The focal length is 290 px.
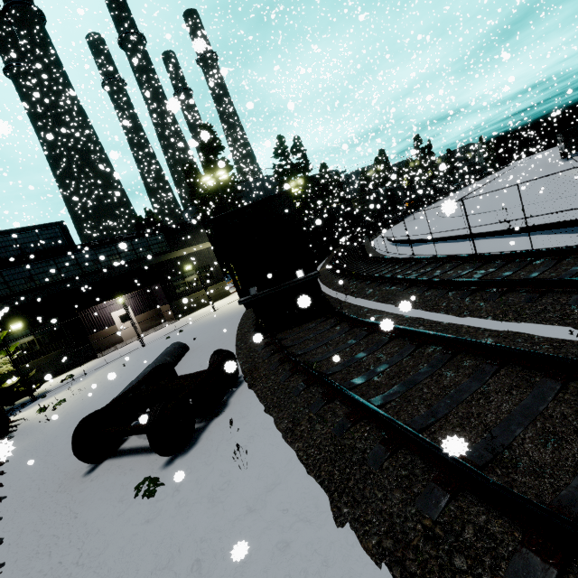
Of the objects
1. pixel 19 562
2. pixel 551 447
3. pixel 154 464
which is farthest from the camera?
pixel 154 464

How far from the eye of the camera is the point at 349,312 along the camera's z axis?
9273 mm

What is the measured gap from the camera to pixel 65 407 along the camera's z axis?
10.9 metres

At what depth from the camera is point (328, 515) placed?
10.1 feet

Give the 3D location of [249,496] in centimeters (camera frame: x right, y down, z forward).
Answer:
(-50, 265, 370)

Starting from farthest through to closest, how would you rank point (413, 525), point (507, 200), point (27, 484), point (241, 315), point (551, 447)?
point (507, 200) → point (241, 315) → point (27, 484) → point (551, 447) → point (413, 525)

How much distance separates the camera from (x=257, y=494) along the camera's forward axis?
12.1 ft

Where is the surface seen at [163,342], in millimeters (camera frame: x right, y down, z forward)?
(-7175, 3082, 16578)

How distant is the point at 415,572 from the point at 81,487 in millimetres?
5838

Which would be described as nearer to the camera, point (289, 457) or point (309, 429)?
point (289, 457)

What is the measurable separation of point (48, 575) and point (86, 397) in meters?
9.06

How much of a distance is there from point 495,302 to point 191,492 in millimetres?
6740

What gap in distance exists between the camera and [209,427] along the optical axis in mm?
5695

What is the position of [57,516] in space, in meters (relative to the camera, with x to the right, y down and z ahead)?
(-3.76, 3.69, 4.70)

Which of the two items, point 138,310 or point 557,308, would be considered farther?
point 138,310

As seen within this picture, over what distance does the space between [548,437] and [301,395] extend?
3.50 m

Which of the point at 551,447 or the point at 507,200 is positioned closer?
the point at 551,447

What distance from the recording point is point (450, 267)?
9.80 metres

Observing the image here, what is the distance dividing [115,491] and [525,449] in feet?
19.3

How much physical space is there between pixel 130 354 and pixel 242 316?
723 centimetres

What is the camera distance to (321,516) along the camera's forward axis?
3100mm

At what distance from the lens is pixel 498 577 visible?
2.07 metres

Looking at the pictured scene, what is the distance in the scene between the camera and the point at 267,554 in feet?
9.55
